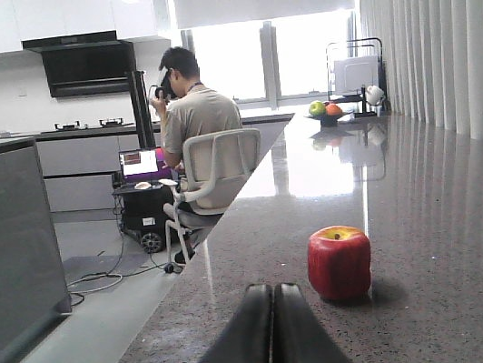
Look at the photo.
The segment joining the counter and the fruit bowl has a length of 197.8 centimeters.
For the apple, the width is 6.0 centimeters.
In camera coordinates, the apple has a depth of 42.0 centimeters.
